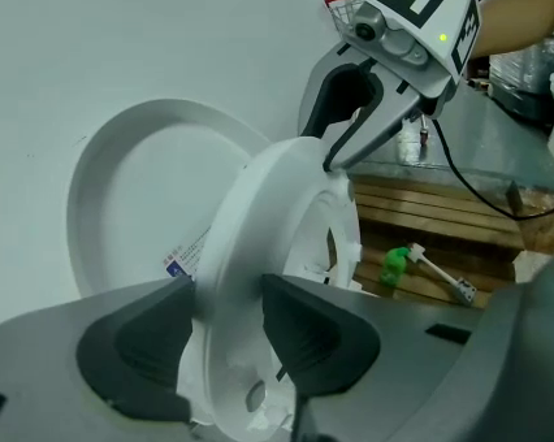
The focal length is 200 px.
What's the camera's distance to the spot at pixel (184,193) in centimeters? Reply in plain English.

The distance between the camera and the spot at pixel (184,193) comes out to 24.4 centimeters.

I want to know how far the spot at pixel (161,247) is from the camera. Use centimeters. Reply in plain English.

In this image, the depth of the spot at pixel (161,247) is roughly 22.7 centimeters.

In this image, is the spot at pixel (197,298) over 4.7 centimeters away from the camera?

Yes

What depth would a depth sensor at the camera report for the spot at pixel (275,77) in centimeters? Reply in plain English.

From where the picture was taken, the spot at pixel (275,77) is about 43.2 centimeters away.

